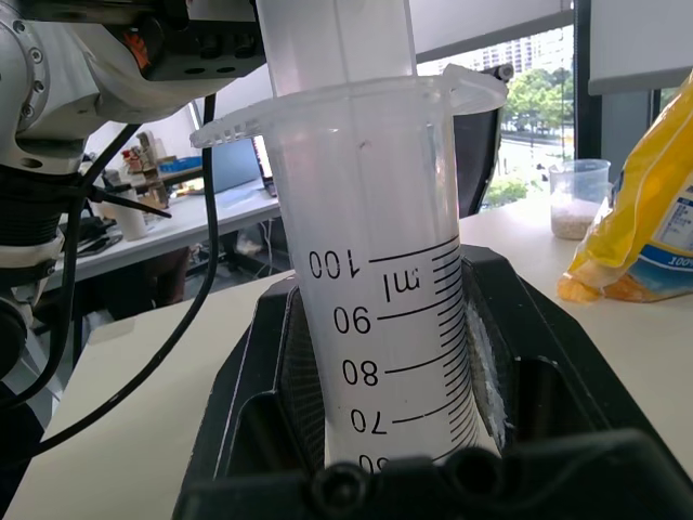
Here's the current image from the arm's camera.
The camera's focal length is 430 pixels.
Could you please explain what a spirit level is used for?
A spirit level is used to check whether a surface is perfectly horizontal or vertical.

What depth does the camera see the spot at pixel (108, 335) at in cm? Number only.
53.4

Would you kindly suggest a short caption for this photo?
Robot workspace by a bright office window

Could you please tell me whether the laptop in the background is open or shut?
Open

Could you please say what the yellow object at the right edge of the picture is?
It is a yellow plastic bag with some blue and white on it.

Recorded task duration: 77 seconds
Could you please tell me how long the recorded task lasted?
The recorded task lasted 77 seconds.

